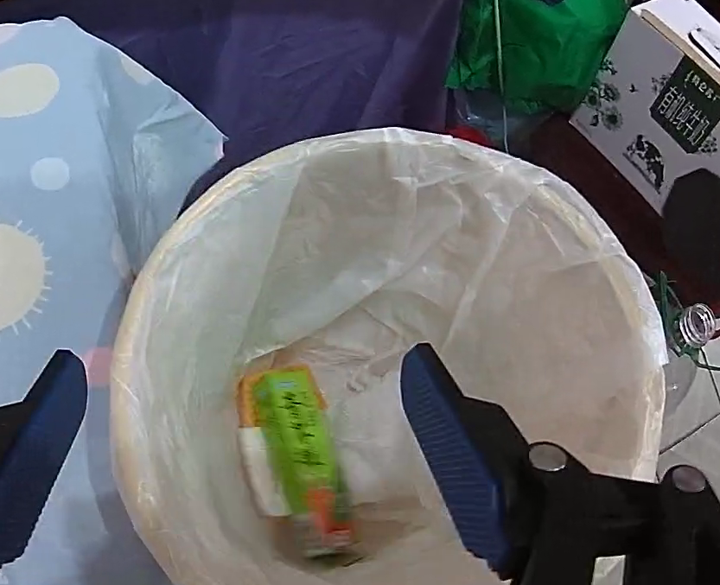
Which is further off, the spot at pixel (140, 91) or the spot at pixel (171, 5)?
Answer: the spot at pixel (171, 5)
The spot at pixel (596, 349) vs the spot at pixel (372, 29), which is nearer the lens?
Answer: the spot at pixel (596, 349)
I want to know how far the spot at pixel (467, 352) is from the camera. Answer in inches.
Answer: approximately 14.9 inches
